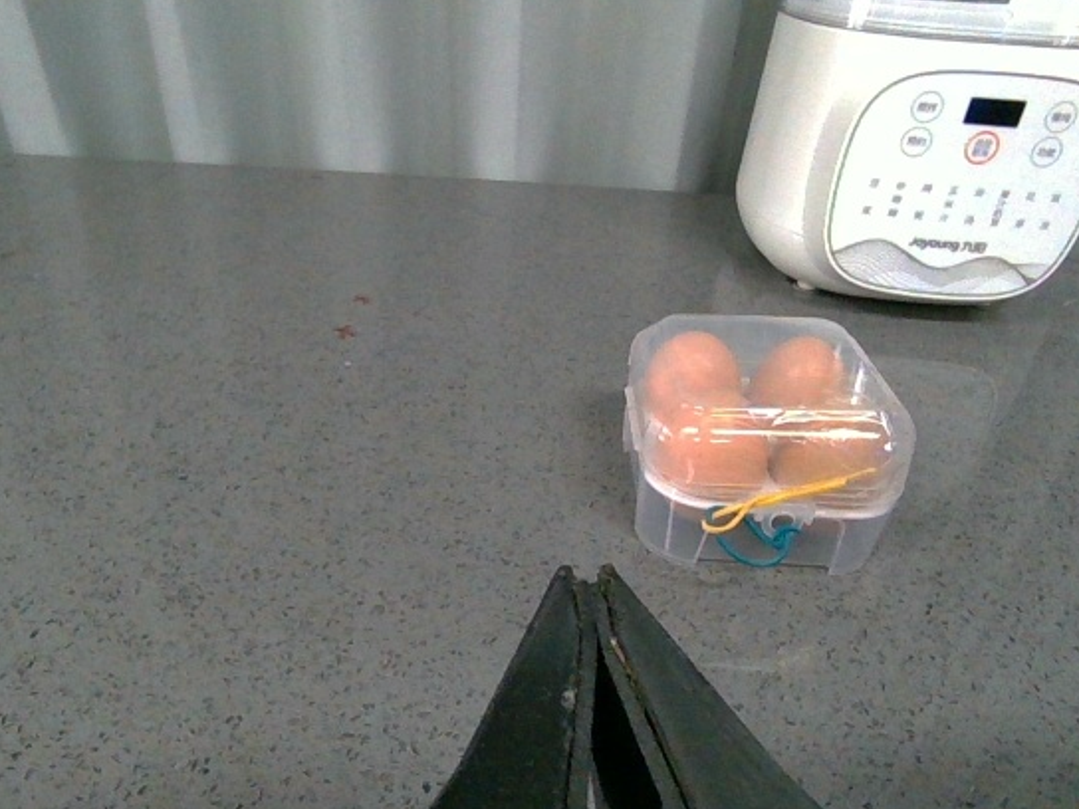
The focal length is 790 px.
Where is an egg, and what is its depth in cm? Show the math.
Pixel: (802, 375)
Endpoints: (756, 371), (843, 371)
Size in the image = 843 - 756 = 87 px
Actual size ≈ 3.5 cm
Distance = focal length * actual size / size in the image = 790 * 3.5 / 87 = 31.8 cm
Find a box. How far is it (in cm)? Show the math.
Pixel: (766, 435)
Endpoints: (625, 434), (910, 450)
Size in the image = sqrt((910 - 625)^2 + (450 - 434)^2) = 285 px
Actual size ≈ 10.4 cm
Distance = focal length * actual size / size in the image = 790 * 10.4 / 285 = 28.8 cm
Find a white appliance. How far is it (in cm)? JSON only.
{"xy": [947, 80], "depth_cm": 43.8}
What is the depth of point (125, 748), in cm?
22.9
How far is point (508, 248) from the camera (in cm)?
61.1
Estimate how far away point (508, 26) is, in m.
0.688
